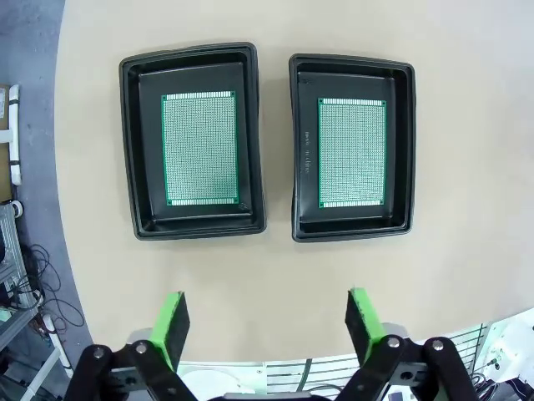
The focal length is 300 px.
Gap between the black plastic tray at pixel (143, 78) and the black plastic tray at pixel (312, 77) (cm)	3 cm
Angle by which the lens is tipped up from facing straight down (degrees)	13°
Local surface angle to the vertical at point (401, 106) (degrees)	4°
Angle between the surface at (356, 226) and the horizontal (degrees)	76°
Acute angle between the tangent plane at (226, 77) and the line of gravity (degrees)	89°
